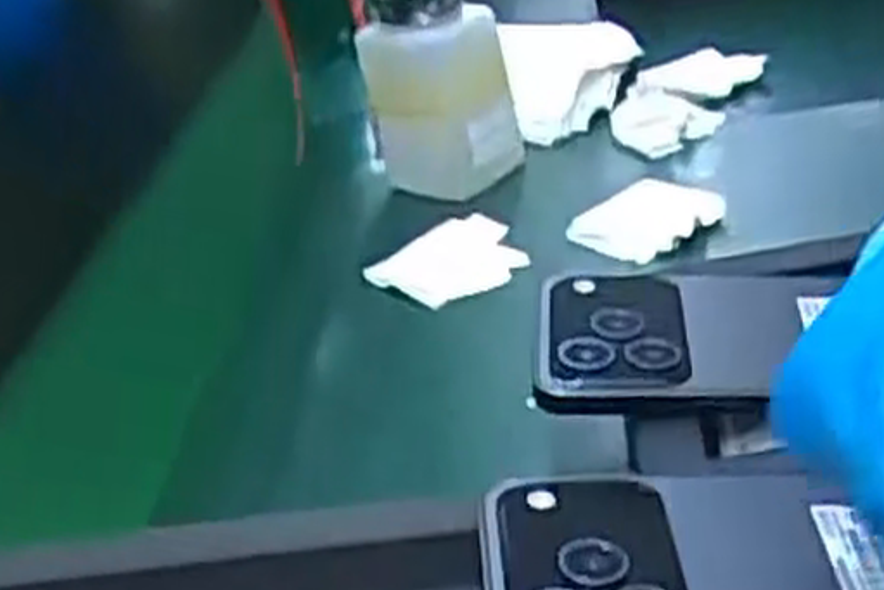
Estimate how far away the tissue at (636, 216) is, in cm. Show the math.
Edges: (566, 236), (725, 202)
Physical size ~ 7.0 cm
Size in pixels = sqrt((725 - 566)**2 + (236 - 202)**2) = 163 px
Focal length ~ 1360 px
Distance from the camera = focal length * physical size / size in pixels = 1360 * 7.0 / 163 = 58.4 cm
